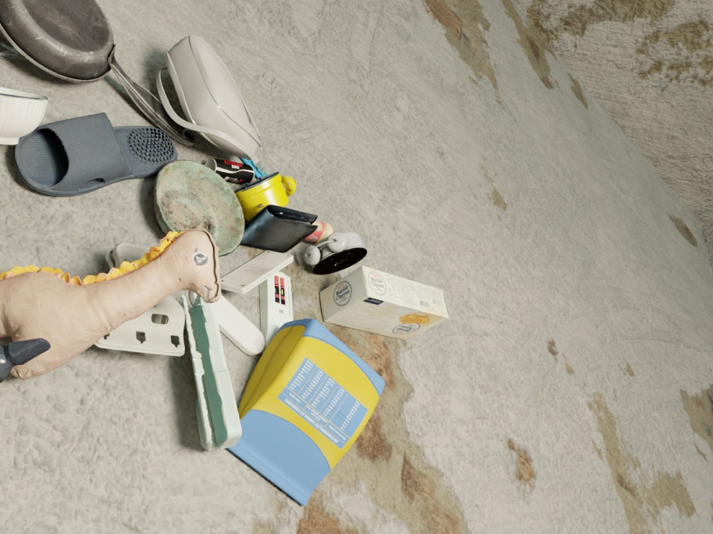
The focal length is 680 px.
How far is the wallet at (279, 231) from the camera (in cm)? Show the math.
Opposite edges: (248, 221), (310, 234)
Real span parallel to the image plane ≈ 9.8 cm
Span in pixels = √((310 - 248)² + (234 - 221)²) = 63 px
Distance = focal length × real span / span in pixels = 680 × 9.8 / 63 = 105.8 cm
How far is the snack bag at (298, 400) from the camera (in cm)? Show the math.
Opposite edges: (346, 346), (253, 469)
Real span parallel to the image plane ≈ 21.3 cm
Span in pixels = √((346 - 253)² + (469 - 346)²) = 154 px
Distance = focal length × real span / span in pixels = 680 × 21.3 / 154 = 94.1 cm
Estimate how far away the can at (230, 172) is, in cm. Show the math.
Opposite edges: (204, 163), (254, 174)
Real span parallel to the image plane ≈ 8.1 cm
Span in pixels = √((254 - 204)² + (174 - 163)²) = 51 px
Distance = focal length × real span / span in pixels = 680 × 8.1 / 51 = 108.0 cm
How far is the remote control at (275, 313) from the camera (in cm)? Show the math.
Opposite edges: (267, 278), (269, 341)
Real span parallel to the image plane ≈ 9.5 cm
Span in pixels = √((269 - 267)² + (341 - 278)²) = 63 px
Distance = focal length × real span / span in pixels = 680 × 9.5 / 63 = 102.5 cm
